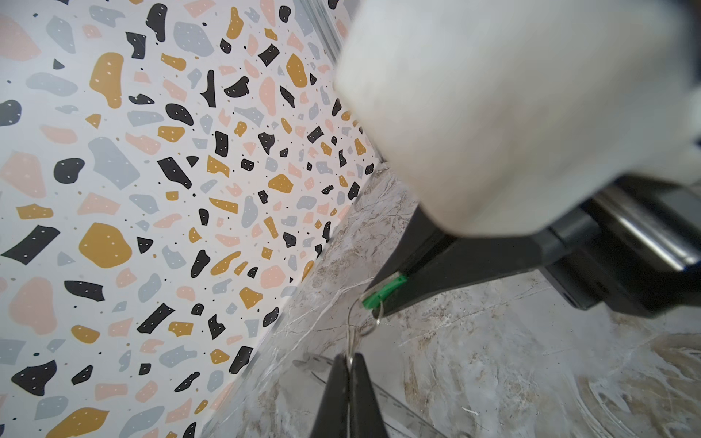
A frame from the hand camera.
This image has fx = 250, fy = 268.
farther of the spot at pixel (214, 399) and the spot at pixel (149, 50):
the spot at pixel (214, 399)
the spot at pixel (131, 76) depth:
0.39 metres
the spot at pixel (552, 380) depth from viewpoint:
0.27 metres
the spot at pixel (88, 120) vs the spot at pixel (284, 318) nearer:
the spot at pixel (88, 120)
